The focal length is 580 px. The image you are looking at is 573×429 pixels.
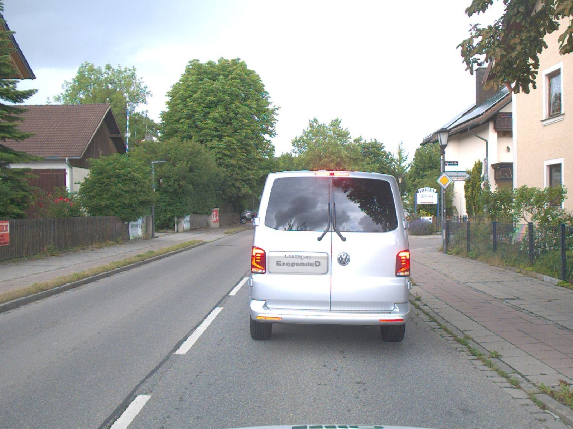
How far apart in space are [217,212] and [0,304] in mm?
39881

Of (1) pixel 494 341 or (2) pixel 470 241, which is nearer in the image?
(1) pixel 494 341

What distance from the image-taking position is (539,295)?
9996 millimetres

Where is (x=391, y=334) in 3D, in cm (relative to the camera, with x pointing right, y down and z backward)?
(111, 122, -610)

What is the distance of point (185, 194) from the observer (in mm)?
37621

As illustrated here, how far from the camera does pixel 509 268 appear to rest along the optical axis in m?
14.1

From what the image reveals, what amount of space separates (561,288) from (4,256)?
13.2 m

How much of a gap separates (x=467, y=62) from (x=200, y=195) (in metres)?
36.5

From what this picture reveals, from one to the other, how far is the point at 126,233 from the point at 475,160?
25.6 meters

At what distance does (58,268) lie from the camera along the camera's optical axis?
14.7m

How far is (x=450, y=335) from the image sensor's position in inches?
290

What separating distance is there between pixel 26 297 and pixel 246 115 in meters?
41.9

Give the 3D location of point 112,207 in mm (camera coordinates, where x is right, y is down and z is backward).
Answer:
(-7250, -262, -24379)

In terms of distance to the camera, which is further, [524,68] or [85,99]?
[85,99]

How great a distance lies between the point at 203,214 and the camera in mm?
44595

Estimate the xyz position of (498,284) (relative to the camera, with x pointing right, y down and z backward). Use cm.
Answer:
(435, 137, -1173)

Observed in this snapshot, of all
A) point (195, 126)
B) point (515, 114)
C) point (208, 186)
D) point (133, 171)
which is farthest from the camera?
point (195, 126)

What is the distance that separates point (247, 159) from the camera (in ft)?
164

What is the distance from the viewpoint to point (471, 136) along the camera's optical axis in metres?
41.1

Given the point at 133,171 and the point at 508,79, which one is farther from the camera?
the point at 133,171

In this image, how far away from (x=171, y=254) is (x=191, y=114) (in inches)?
1207

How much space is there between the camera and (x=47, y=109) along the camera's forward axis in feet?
145

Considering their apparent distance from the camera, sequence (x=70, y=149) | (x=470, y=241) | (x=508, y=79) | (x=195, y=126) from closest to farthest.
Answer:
1. (x=508, y=79)
2. (x=470, y=241)
3. (x=70, y=149)
4. (x=195, y=126)
